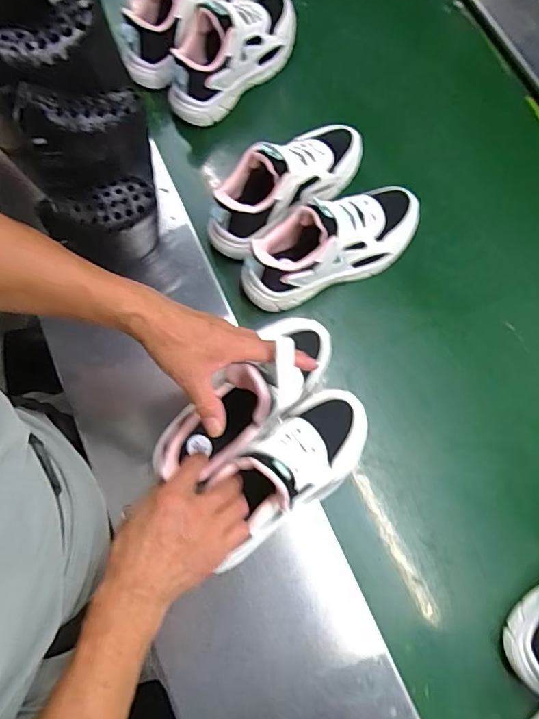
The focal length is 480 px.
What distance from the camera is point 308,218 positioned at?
1.893 feet

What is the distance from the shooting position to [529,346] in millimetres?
650

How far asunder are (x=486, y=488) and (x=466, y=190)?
43.2cm

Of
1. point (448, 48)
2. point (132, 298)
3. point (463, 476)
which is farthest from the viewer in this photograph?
point (448, 48)

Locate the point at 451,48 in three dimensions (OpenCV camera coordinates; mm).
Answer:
(289, -494, 777)

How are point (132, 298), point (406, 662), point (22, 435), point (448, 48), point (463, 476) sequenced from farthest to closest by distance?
point (448, 48)
point (463, 476)
point (406, 662)
point (132, 298)
point (22, 435)

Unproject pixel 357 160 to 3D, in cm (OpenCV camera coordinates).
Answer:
(12.5, -28.5, 69.8)

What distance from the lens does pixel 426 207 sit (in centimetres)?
72.0

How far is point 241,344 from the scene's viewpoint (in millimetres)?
448

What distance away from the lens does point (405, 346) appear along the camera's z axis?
65.2 centimetres

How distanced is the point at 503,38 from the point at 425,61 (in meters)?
0.117

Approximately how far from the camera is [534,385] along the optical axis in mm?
642

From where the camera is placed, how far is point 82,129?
1.708ft

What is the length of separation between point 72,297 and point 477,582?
547mm

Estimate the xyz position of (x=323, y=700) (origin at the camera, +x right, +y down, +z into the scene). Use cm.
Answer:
(5.8, 36.4, 52.1)

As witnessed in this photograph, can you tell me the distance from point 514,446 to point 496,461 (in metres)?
0.030

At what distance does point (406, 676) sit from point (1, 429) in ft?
1.657

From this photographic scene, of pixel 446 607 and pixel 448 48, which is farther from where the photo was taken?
pixel 448 48

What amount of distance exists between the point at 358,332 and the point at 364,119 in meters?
0.385

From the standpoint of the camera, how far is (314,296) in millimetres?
657

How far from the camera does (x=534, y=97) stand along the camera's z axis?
75.8cm

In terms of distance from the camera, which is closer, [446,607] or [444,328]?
[446,607]

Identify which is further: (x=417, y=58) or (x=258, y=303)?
(x=417, y=58)
